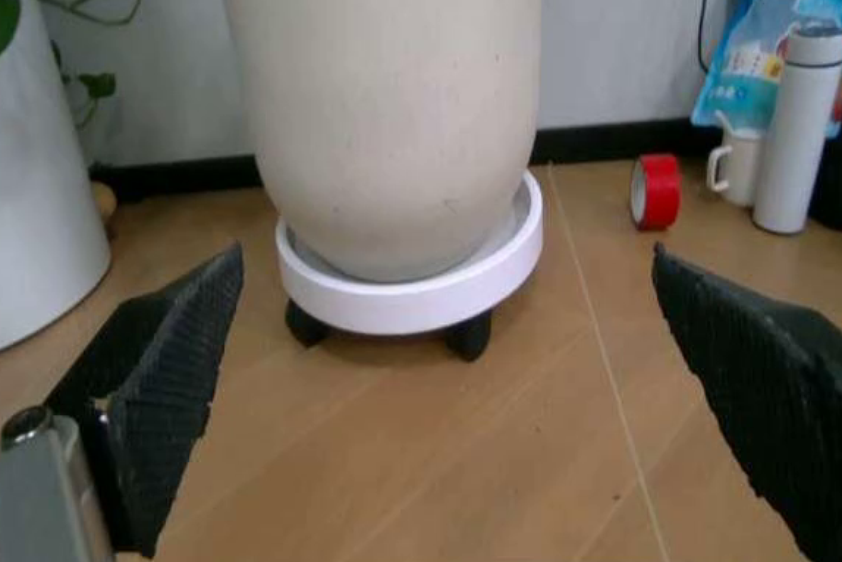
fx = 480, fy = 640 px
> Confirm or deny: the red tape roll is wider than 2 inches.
Yes.
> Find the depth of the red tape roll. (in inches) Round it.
29 inches.
